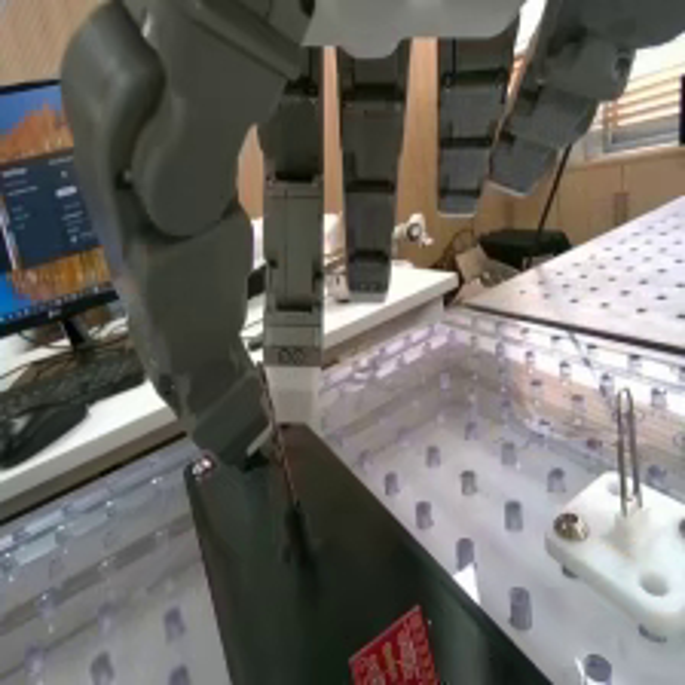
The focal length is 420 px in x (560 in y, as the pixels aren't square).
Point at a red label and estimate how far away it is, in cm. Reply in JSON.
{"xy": [402, 655], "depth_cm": 9.7}
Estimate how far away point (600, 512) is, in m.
0.14
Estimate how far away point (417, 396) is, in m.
0.26
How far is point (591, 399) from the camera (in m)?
0.21
